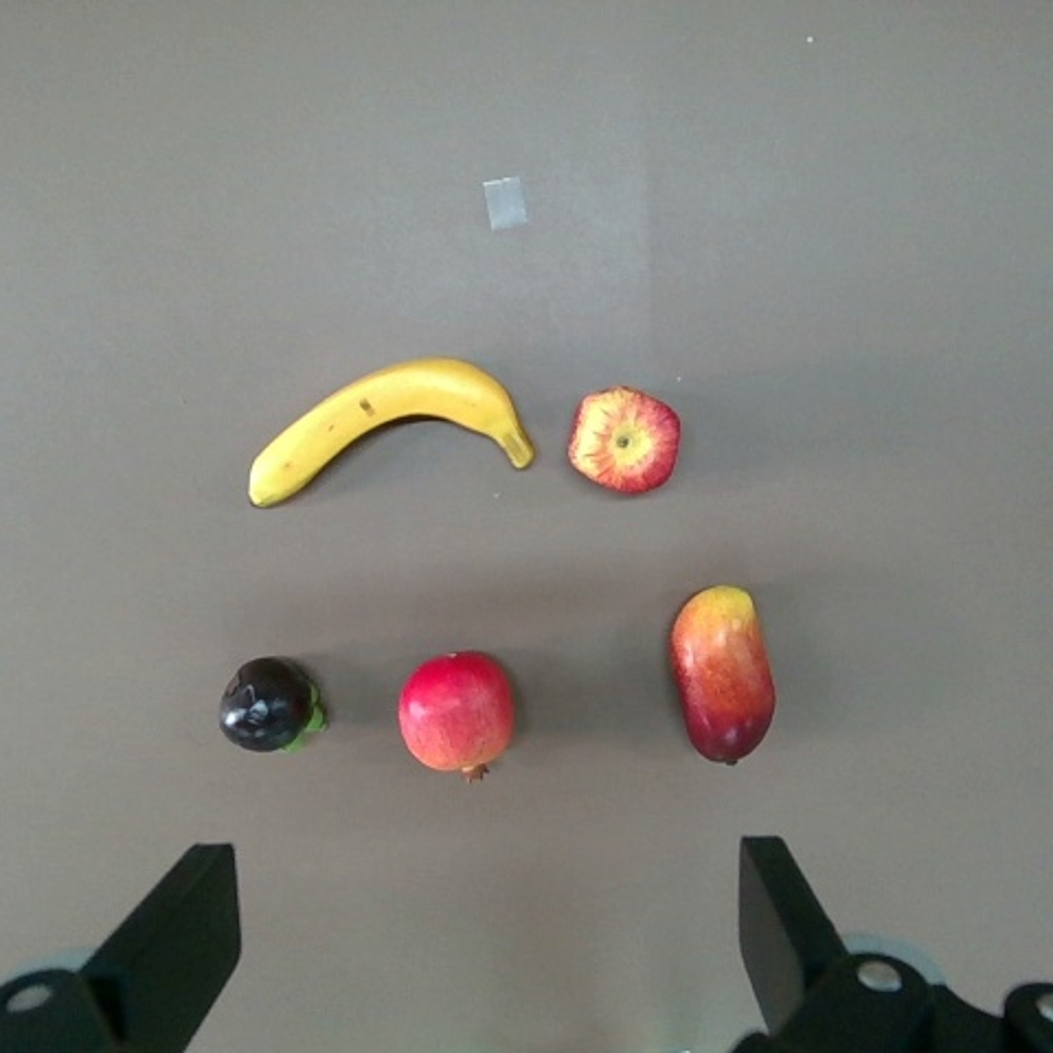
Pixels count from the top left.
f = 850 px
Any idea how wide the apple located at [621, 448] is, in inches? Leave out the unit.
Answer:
3
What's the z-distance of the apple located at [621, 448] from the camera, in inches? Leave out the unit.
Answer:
20
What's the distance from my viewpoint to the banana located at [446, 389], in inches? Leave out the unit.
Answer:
21
